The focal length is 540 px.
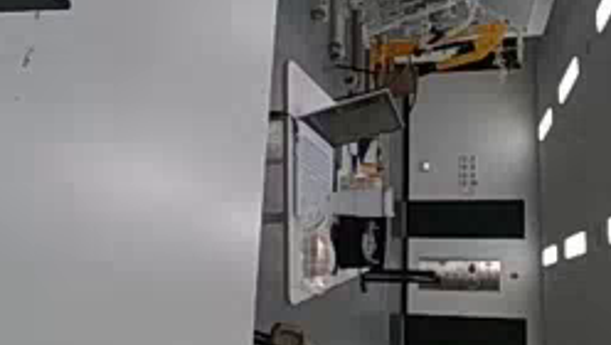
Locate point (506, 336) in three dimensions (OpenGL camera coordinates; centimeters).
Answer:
(343.5, -280.8, -886.3)

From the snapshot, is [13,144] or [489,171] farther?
[489,171]

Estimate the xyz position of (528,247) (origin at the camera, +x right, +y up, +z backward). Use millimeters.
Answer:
(3769, -1274, -8821)

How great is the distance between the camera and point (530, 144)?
8897mm

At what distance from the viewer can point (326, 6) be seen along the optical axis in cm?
429.0

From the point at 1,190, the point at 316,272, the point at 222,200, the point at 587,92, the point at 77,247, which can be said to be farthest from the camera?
the point at 587,92

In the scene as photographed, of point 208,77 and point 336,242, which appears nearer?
point 208,77

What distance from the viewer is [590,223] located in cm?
627.1

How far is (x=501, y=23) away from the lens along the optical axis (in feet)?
20.464

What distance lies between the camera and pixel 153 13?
49.7cm

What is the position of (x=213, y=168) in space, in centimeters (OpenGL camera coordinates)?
(-10.3, 0.3, -60.9)

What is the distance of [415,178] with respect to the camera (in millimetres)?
9357

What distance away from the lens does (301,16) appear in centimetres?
391.2

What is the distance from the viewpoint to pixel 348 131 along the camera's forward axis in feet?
4.829

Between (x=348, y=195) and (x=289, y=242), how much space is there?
461 millimetres

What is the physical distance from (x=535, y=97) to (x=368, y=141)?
7792 millimetres

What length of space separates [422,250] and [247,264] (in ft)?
29.053

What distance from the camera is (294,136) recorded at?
4.247 feet

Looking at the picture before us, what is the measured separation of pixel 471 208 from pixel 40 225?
9260 millimetres

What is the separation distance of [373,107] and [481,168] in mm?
8271

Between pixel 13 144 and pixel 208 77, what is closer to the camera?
pixel 13 144

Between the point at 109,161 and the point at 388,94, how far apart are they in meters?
0.955

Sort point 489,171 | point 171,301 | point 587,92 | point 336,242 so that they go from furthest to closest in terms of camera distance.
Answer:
point 489,171, point 587,92, point 336,242, point 171,301
